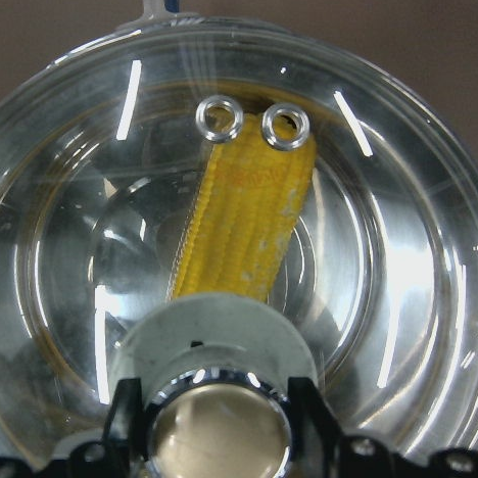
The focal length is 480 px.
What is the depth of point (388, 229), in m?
0.231
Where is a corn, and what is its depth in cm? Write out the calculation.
Position in the image: (254, 184)
Edge pixels: (196, 200), (290, 233)
Size in the image = sqrt((290 - 196)^2 + (233 - 200)^2) = 100 px
Physical size: about 4.8 cm
Distance from the camera = focal length * physical size / size in the image = 480 * 4.8 / 100 = 23.0 cm
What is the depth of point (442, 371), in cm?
20.6
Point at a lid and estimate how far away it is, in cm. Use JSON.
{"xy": [52, 225], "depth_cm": 24.2}
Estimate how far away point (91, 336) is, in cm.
26.6
